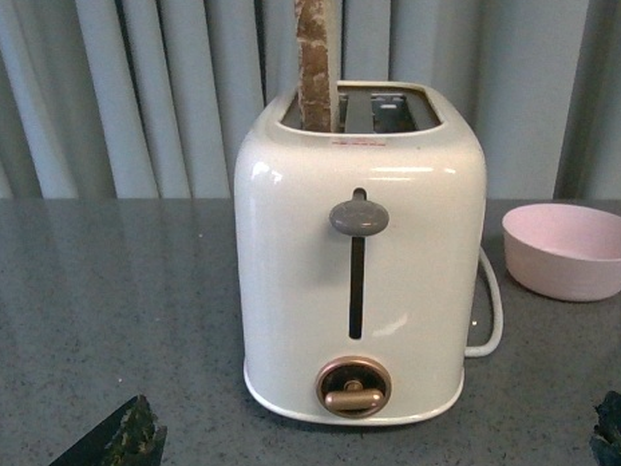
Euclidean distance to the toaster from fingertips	12 cm
